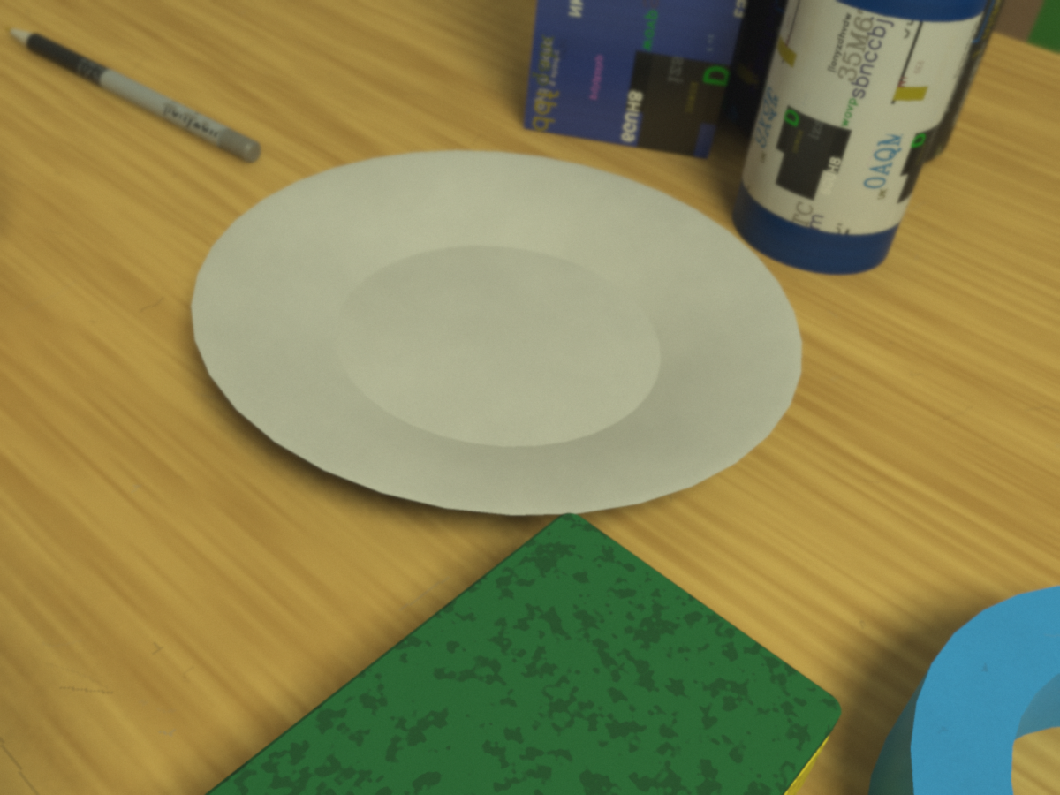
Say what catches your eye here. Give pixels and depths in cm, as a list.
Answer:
- plate [496,332]: 27.1 cm

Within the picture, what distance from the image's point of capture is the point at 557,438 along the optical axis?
9.53 inches

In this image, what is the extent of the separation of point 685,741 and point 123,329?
0.179 meters

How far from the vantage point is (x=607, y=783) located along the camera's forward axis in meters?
0.154

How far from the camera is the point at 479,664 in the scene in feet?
0.550

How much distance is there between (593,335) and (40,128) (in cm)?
20.1

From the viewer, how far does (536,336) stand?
0.271 metres

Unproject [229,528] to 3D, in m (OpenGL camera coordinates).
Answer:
(-0.064, -0.028, -0.216)

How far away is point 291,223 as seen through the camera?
0.282m

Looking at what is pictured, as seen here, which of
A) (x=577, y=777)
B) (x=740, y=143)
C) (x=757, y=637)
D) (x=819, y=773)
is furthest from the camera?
(x=740, y=143)

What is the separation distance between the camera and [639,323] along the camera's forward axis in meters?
0.281

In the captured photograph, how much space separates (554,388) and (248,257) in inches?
3.43

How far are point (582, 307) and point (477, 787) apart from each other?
0.157 metres

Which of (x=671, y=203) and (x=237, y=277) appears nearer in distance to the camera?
(x=237, y=277)

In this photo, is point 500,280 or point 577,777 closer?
point 577,777

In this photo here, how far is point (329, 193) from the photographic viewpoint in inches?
11.57

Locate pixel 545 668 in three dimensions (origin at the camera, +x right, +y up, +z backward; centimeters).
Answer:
(0.3, -4.5, -16.8)

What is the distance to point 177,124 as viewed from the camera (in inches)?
13.41
